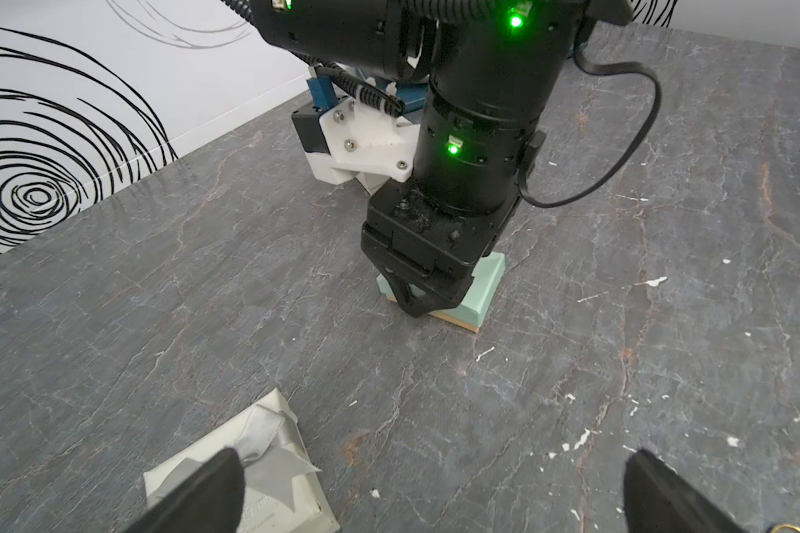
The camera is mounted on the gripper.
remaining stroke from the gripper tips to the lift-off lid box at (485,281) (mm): 166
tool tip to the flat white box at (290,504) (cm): 13.2
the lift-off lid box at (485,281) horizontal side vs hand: right
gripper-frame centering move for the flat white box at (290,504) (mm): left by 68 and down by 101
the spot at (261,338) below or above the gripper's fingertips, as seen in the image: above
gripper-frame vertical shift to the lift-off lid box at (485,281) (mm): down by 60
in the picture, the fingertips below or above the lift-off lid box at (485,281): below
